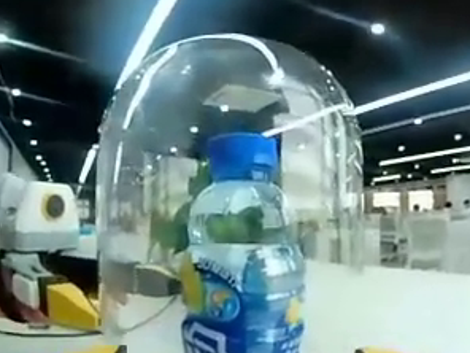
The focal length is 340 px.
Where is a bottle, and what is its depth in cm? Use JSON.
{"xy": [245, 279], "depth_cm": 15.4}
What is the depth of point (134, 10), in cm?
265.8
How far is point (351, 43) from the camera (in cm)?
316.3
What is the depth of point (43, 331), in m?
0.420
